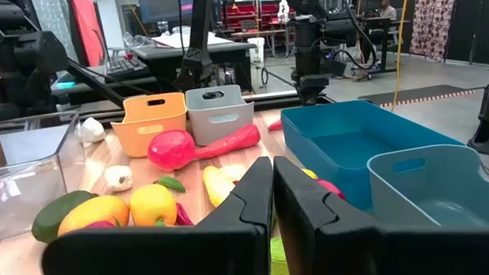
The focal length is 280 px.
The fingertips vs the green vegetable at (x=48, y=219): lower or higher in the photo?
Higher
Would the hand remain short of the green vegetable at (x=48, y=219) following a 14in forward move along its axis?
Nope
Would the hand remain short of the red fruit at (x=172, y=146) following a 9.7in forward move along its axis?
Yep
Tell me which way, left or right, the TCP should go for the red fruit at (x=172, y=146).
Left
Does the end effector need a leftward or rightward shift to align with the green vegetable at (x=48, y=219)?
Left
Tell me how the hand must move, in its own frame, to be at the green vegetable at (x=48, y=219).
Left: 9.2in; down: 6.1in; forward: 6.2in
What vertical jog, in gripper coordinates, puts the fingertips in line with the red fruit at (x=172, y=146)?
Down: 5.8in
